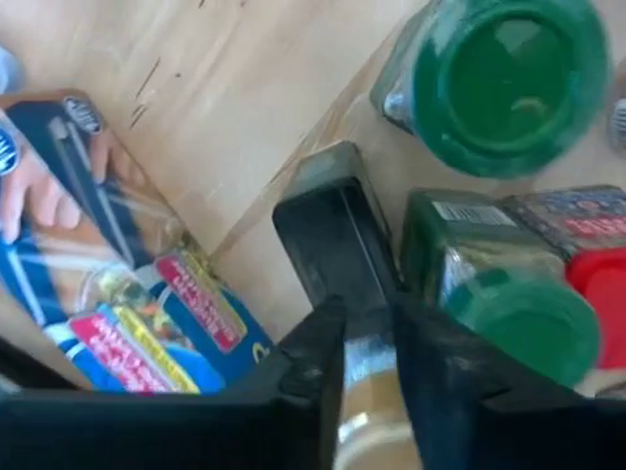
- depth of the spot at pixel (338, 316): 9 centimeters
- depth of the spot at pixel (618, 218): 16 centimeters
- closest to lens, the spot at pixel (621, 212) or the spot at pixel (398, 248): the spot at pixel (621, 212)
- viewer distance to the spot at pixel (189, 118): 21 centimeters
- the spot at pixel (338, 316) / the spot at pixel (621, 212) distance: 15 centimeters
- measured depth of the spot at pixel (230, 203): 22 centimeters
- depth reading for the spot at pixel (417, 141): 21 centimeters
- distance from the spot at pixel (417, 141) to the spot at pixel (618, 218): 9 centimeters
